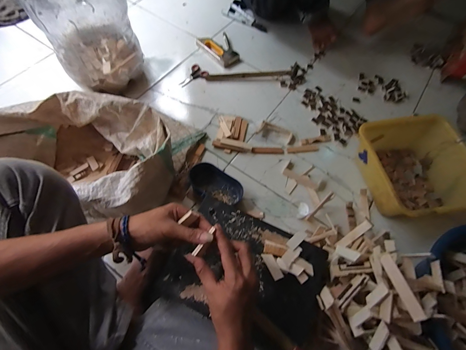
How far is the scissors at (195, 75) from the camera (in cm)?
88.2
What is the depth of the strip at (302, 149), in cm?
76.2
